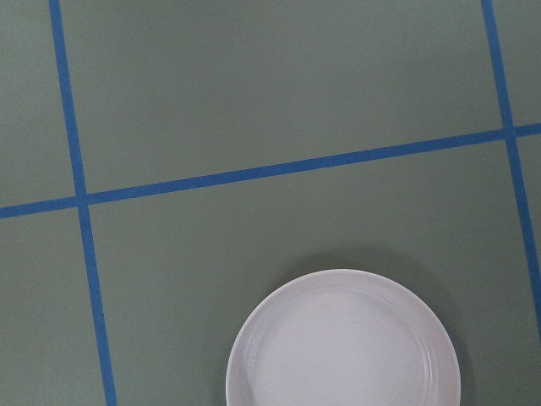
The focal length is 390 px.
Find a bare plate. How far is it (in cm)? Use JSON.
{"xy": [342, 347], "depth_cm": 35.3}
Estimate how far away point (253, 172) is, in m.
0.36
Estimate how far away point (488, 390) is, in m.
0.36
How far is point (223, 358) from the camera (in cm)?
35.9
